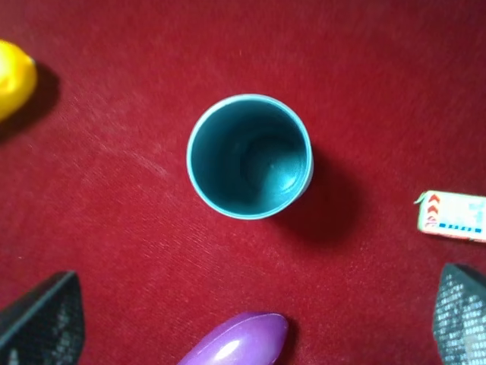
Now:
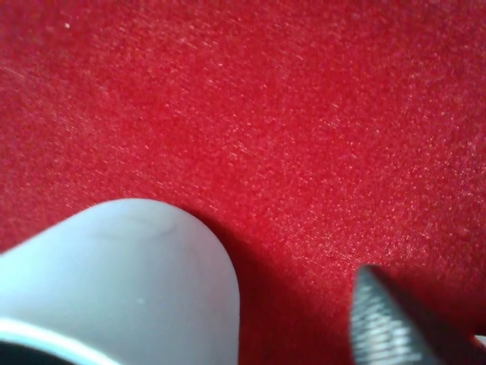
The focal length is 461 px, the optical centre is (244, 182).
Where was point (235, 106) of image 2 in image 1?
[314, 86]
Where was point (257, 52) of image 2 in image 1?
[324, 62]
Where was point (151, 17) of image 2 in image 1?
[277, 47]
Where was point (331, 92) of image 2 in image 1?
[358, 80]
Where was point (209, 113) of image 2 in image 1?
[302, 90]
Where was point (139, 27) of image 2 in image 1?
[272, 52]
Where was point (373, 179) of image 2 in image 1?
[377, 119]
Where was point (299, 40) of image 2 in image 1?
[344, 57]
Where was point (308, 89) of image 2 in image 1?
[348, 79]
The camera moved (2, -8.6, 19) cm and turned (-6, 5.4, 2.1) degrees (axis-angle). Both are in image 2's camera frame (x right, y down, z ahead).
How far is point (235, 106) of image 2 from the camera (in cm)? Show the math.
Match in image 1: (314, 86)
Lens distortion: small
With the camera's turn undone = (314, 86) rotated by (6, -5.4, -2.1) degrees = (267, 34)
Disparity in y = 34 − 106 = -72 px
Pixels from centre = 34 − 182 = -148 px
Depth = (focal length × move down − pixels from centre × move ahead) / disparity = (461 × (-8.6) − (-148) × 19) / (-72) = (-3964.6 − (-2812)) / (-72) = -1152.6 / (-72) = 16.0 cm
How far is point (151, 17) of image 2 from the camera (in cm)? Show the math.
Match in image 1: (277, 47)
Lens distortion: small
With the camera's turn undone = (277, 47) rotated by (6, -5.4, -2.1) degrees = (228, -7)
Disparity in x = 228 − 151 = 77 px
Pixels from centre = 228 − 244 = -16 px
Depth = (focal length × move right − pixels from centre × move ahead) / disparity = (461 × 2 − (-16) × 19) / 77 = (922 − (-304)) / 77 = 1226 / 77 = 15.9 cm
